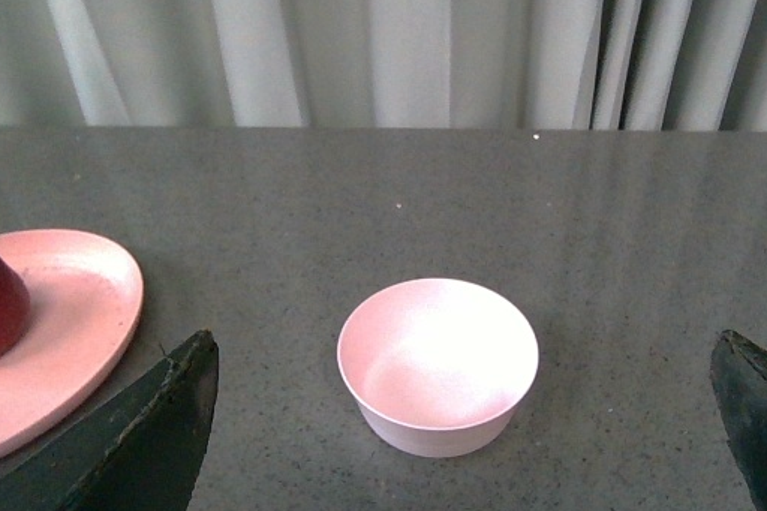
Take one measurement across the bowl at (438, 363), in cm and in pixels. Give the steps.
Real span ~ 12.0 cm
Opposite edges: (397, 284), (488, 442)
Span in pixels = sqrt((488 - 397)**2 + (442 - 284)**2) = 182 px
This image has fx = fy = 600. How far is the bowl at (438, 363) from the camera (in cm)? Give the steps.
Distance from the camera = focal length * real span / span in pixels = 600 * 12.0 / 182 = 39.6 cm
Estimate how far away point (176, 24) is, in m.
0.692
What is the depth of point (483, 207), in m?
0.572
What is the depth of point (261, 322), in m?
0.437
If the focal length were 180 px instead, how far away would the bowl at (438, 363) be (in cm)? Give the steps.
Distance from the camera = focal length * real span / span in pixels = 180 * 12.0 / 182 = 11.9 cm
